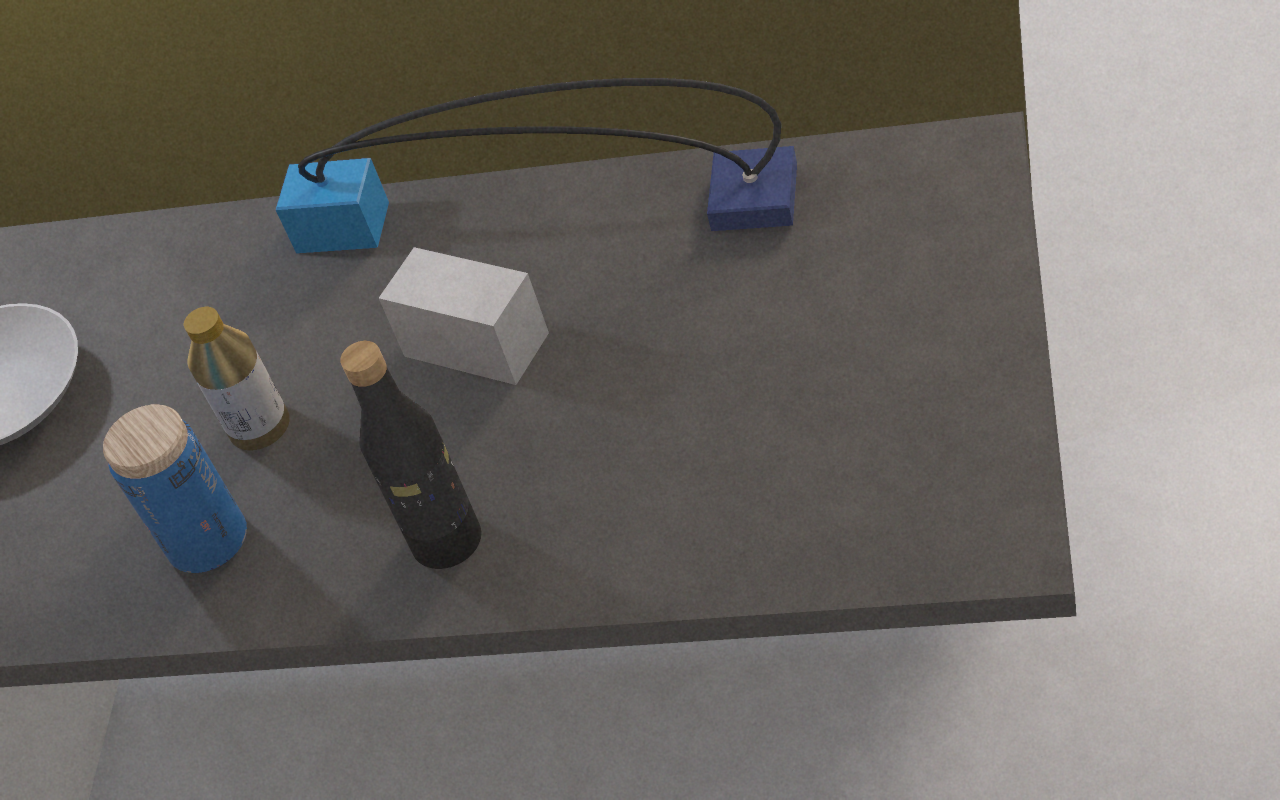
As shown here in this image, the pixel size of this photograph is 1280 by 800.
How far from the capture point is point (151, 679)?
2.648 metres

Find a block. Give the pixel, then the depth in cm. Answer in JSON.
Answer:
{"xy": [465, 315], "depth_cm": 166.0}

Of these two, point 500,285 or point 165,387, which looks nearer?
point 500,285

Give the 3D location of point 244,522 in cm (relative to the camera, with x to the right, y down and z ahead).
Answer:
(-33.3, 10.3, 165.1)

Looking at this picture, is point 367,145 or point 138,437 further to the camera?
point 367,145

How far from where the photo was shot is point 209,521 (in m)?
1.597

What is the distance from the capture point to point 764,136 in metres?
2.197

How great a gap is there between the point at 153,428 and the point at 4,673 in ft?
0.843

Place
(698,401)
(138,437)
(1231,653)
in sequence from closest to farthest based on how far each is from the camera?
1. (138,437)
2. (698,401)
3. (1231,653)

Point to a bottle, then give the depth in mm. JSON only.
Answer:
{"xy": [234, 381], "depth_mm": 1652}

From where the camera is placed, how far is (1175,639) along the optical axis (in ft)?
7.791

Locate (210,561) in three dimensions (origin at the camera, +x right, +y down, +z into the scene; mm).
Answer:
(-356, 134, 1624)

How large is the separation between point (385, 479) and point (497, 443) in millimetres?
178

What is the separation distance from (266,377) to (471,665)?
950mm

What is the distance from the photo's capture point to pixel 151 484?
154.2 centimetres

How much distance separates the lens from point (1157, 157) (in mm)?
2891

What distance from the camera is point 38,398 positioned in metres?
1.807

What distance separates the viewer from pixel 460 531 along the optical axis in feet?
5.150

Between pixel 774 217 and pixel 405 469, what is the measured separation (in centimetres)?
45.0
